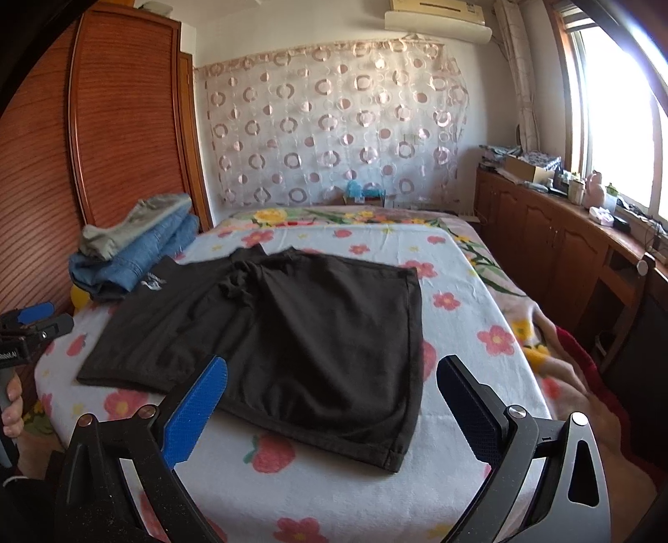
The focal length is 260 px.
**Question:** Given point x=331, y=172 and the pants at x=293, y=334, return the one closer to the camera.
**Answer:** pants at x=293, y=334

**Question:** Given point x=205, y=249 and point x=163, y=183, return the one closer to the camera.
**Answer:** point x=205, y=249

**Question:** Given point x=472, y=95 and point x=251, y=194, return the one closer to the camera.
**Answer:** point x=472, y=95

**Question:** Given point x=223, y=236 and point x=309, y=357, return the one closer to the camera.
**Answer:** point x=309, y=357

**Question:** What's the 3D distance point x=223, y=236 to the pants at x=293, y=334, in cm? A rough figure will do.
**Answer:** 35

